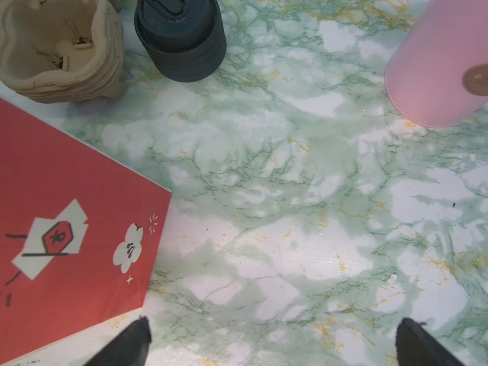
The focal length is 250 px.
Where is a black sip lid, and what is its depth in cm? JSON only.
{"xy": [179, 24], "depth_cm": 24.8}
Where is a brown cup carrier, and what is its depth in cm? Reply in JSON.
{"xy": [487, 79], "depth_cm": 20.1}
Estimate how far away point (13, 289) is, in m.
0.12
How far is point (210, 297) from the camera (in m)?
0.25
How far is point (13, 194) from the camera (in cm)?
10.9
